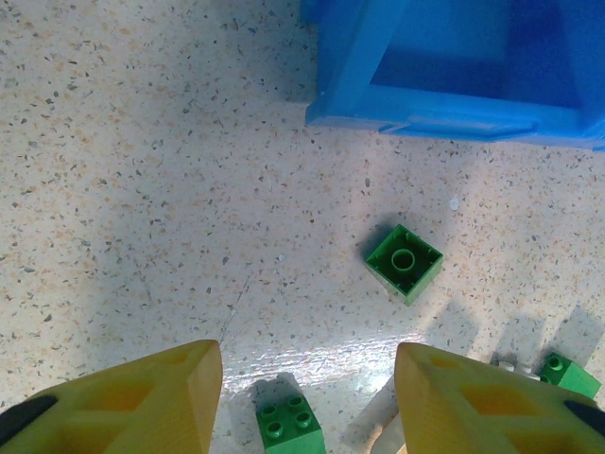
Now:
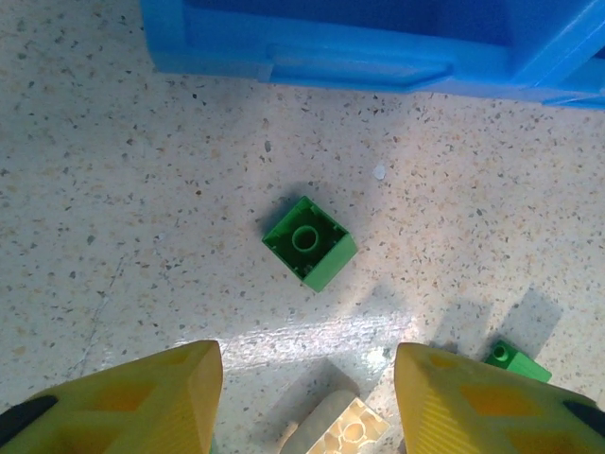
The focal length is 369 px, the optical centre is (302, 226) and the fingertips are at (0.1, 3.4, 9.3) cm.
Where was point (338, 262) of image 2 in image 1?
[428, 280]
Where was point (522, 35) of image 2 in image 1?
[590, 99]
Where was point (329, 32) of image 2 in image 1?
[450, 100]
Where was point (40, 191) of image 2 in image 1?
[189, 219]
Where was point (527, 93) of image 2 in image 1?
[586, 142]
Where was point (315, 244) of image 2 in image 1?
[412, 265]
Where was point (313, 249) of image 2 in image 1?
[411, 268]
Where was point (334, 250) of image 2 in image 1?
[431, 269]
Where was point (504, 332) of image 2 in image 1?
[555, 345]
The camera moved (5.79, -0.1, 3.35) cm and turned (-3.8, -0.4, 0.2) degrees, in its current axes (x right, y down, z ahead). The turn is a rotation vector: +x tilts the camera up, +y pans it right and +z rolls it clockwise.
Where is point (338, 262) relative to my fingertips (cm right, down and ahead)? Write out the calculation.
Same point in image 1: (428, 280)
Lens distortion: small
With the camera's turn undone = (428, 280) rotated by (3.8, 0.4, -0.2) degrees = (430, 255)
Parallax in x = 430 - 338 = 92 px
Pixels from centre = 430 - 302 = 128 px
Depth = (focal length * move right - pixels from centre * move ahead) / parallax = (369 * 5.79 - 128 * 3.35) / 92 = (2136.51 - 428.8) / 92 = 1707.71 / 92 = 18.6 cm
Right of the camera = (x - centre x) * depth / focal length = (338 - 302) * 18.6 / 369 = 1.8 cm
Down from the camera = (y - centre y) * depth / focal length = (262 - 226) * 18.6 / 369 = 1.8 cm
From the fingertips = (right, down, depth) - fingertips = (1.8, 1.8, 18.6) - (0.1, 3.4, 9.3) = (1.7, -1.6, 9.3) cm
Is that point where the fingertips would close? no
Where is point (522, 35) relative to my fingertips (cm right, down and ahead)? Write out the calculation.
Same point in image 1: (590, 99)
Lens distortion: small
With the camera's turn undone = (590, 99) rotated by (3.8, 0.4, -0.2) degrees = (601, 69)
Parallax in x = 601 - 522 = 79 px
Pixels from centre = 601 - 302 = 299 px
Depth = (focal length * move right - pixels from centre * move ahead) / parallax = (369 * 5.79 - 299 * 3.35) / 79 = (2136.51 - 1001.65) / 79 = 1134.86 / 79 = 14.4 cm
Right of the camera ≈ 8.7 cm
Down from the camera ≈ -7.6 cm
From the fingertips = (right, down, depth) - fingertips = (8.7, -7.6, 14.4) - (0.1, 3.4, 9.3) = (8.6, -11.0, 5.1) cm
Is that point where the fingertips would close? no
